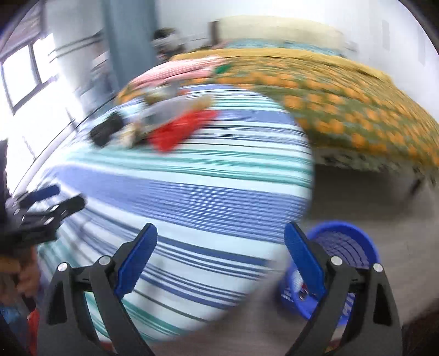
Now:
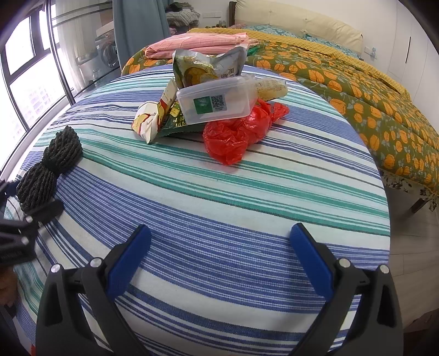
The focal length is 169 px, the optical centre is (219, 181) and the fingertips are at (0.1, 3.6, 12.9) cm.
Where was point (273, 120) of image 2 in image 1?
[202, 122]
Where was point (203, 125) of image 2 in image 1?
[154, 132]
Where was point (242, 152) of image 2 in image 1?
[173, 143]
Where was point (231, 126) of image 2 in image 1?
[167, 129]
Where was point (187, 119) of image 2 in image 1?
[146, 129]
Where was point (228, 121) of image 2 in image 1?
[164, 127]
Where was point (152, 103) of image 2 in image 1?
[132, 125]
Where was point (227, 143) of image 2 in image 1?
[162, 139]
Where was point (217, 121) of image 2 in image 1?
[159, 128]
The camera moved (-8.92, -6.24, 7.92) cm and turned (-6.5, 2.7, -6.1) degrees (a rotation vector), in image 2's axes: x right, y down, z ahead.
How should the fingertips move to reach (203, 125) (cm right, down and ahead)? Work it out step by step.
Same point in image 1: (154, 132)
Lens distortion: too large to triangulate
Depth ~ 16.3 cm
Right of the camera ~ -1.6 cm
Down from the camera ~ -5.6 cm
Offset = (right, down, depth) - fingertips = (-1.6, -5.6, 16.3) - (0.1, 3.6, 12.9) = (-1.7, -9.2, 3.4) cm
Between the fingers? no
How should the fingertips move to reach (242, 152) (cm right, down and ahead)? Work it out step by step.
Same point in image 1: (173, 143)
Lens distortion: small
Corrected for the turn = (173, 143) rotated by (6.5, -2.7, 6.1) degrees = (168, 116)
Parallax in x = 168 - 242 = -74 px
Pixels from centre = 168 - 219 = -51 px
Depth = (focal length * move right - pixels from centre * move ahead) / parallax = (169 * (-8.92) - (-51) * 7.92) / (-74) = (-1507.48 - (-403.92)) / (-74) = -1103.56 / (-74) = 14.9 cm
Right of the camera = (x - centre x) * depth / focal length = (242 - 219) * 14.9 / 169 = 2.0 cm
Down from the camera = (y - centre y) * depth / focal length = (152 - 181) * 14.9 / 169 = -2.6 cm
Offset = (right, down, depth) - fingertips = (2.0, -2.6, 14.9) - (0.1, 3.6, 12.9) = (1.9, -6.2, 2.0) cm
Between the fingers? no
